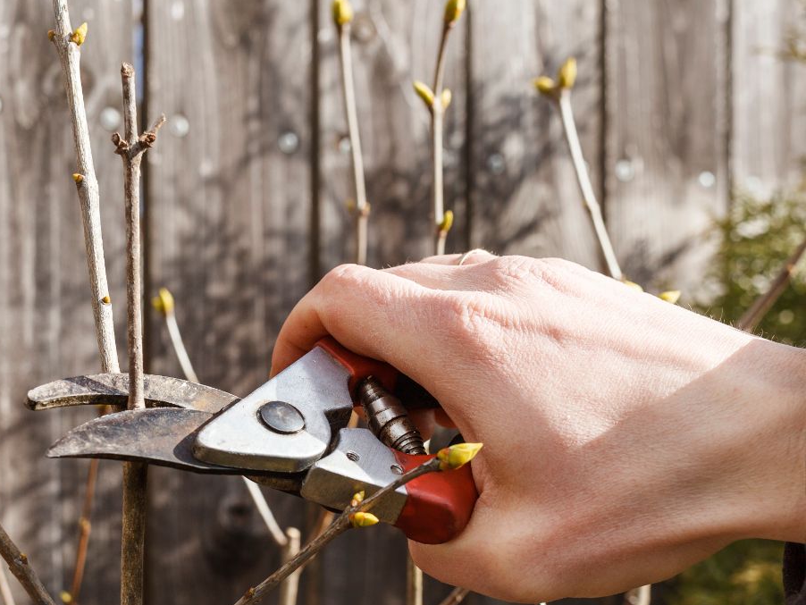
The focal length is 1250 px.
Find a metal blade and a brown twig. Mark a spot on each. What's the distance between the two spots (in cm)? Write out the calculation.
Metal blade: pixel (143, 440), depth ≈ 35.9 cm
Brown twig: pixel (284, 572), depth ≈ 33.7 cm
Difference in the image plane ≈ 5.2 cm
Depth difference = 35.9 - 33.7 = 2.2 cm
Total distance = √(difference in the image plane² + depth difference²) = √(5.2² + 2.2²) = 5.6 cm
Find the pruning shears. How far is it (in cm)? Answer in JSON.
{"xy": [281, 434], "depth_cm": 38.8}
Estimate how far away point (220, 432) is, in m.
0.38
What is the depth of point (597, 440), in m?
0.36
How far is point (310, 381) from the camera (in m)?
0.41
